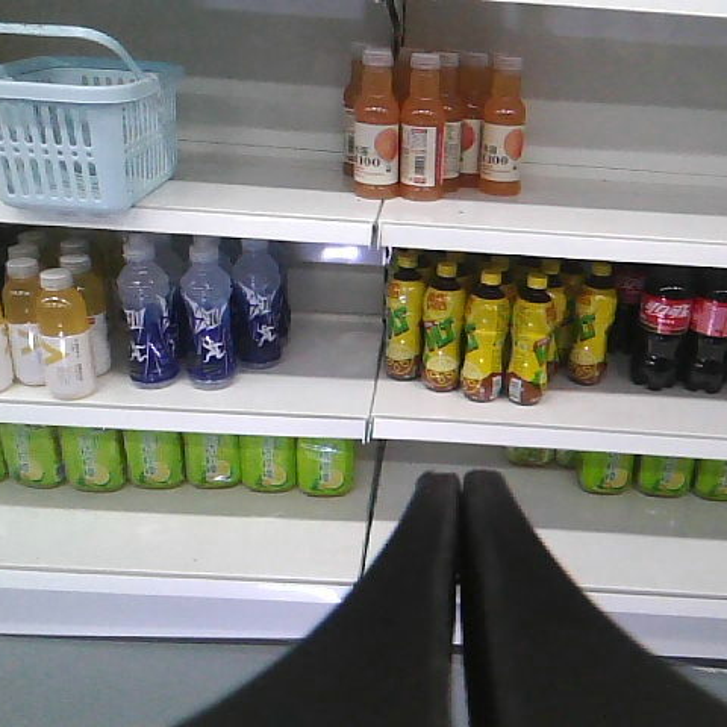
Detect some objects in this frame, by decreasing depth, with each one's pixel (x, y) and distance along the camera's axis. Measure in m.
green can: [658, 476]; 1.355 m
green can: [597, 473]; 1.353 m
green can: [268, 464]; 1.299 m
green can: [211, 461]; 1.298 m
green can: [326, 467]; 1.292 m
green can: [153, 459]; 1.281 m
green can: [32, 453]; 1.258 m
dark soda bottle: [667, 299]; 1.164 m
orange juice bottle: [474, 74]; 1.124 m
orange juice bottle: [505, 115]; 1.097 m
orange juice bottle: [452, 102]; 1.081 m
orange juice bottle: [421, 115]; 1.030 m
orange juice bottle: [376, 109]; 1.022 m

